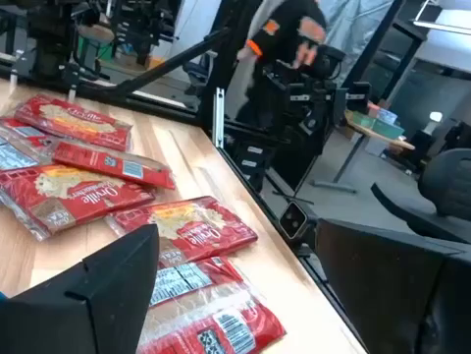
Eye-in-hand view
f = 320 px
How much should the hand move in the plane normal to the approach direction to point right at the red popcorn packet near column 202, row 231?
Left: 1.6 cm, then down: 13.7 cm.
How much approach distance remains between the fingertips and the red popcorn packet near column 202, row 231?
About 24.8 cm.
